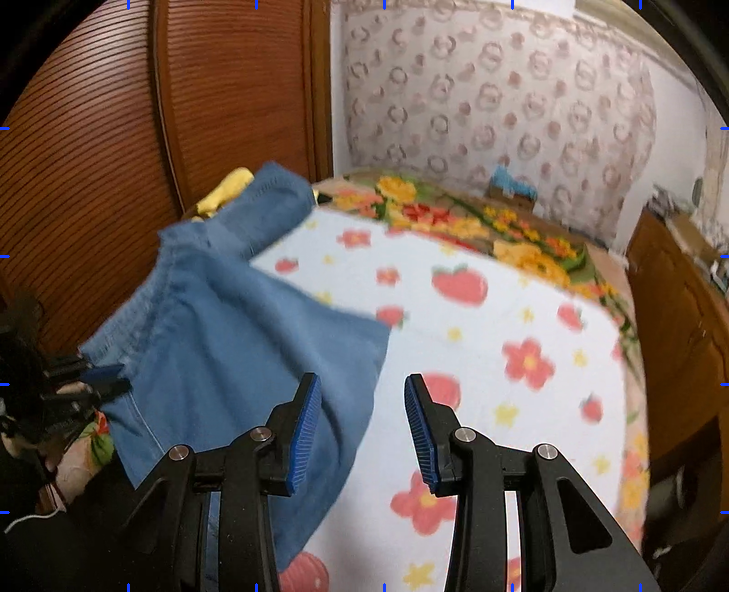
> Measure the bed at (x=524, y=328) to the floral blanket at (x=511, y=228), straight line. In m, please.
0.916 m
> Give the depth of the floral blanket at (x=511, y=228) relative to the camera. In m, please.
1.069 m
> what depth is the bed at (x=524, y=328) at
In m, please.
0.354 m
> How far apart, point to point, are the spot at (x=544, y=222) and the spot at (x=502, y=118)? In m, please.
0.847 m
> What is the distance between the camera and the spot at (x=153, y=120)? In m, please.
0.483 m
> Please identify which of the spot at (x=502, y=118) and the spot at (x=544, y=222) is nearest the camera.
the spot at (x=544, y=222)
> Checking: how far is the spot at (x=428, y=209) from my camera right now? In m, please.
1.124 m
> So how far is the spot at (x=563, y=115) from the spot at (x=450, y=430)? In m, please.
2.072 m
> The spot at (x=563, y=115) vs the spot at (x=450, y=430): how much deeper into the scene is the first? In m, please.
1.031 m
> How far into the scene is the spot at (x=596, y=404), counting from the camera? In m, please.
0.265 m
